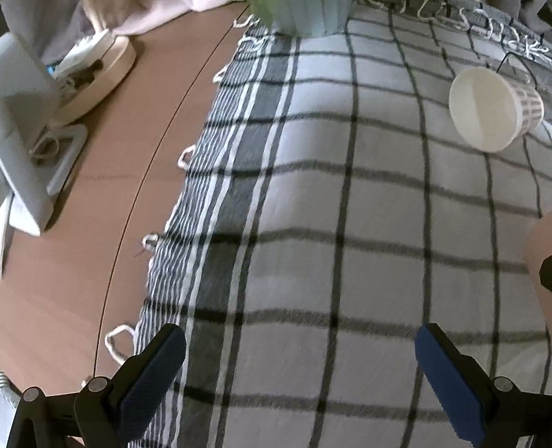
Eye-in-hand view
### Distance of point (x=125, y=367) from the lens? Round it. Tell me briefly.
Maybe 7 cm.

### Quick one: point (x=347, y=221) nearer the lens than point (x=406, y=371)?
No

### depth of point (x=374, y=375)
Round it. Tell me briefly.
Roughly 14 cm from the viewpoint.

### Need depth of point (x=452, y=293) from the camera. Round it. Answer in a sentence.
The camera is 15 cm from point (x=452, y=293).

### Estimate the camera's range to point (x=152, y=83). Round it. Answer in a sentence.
Its depth is about 29 cm.

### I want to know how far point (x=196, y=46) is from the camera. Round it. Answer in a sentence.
It's roughly 31 cm from the lens.

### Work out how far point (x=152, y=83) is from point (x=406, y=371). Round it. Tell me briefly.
roughly 38 cm

